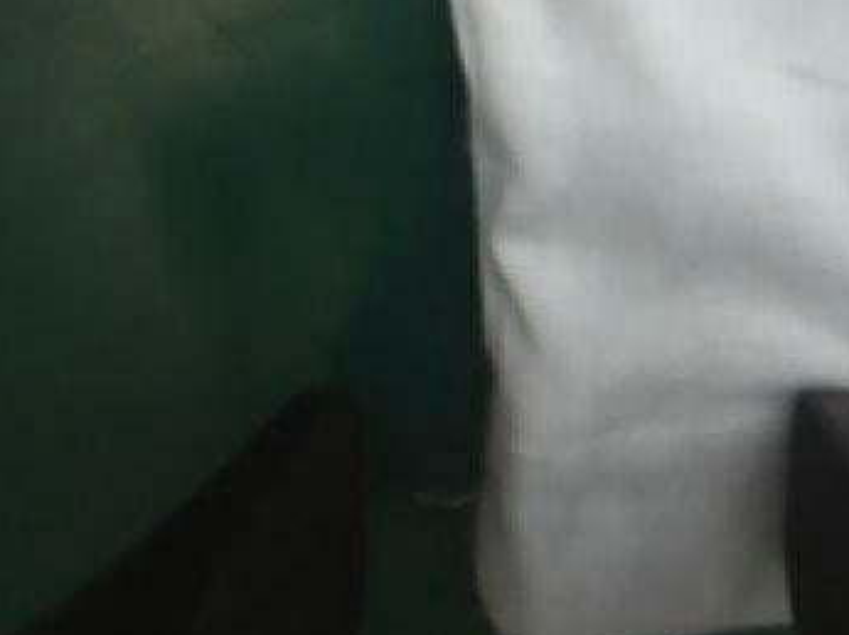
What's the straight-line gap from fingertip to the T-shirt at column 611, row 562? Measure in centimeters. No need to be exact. 1 centimeter.
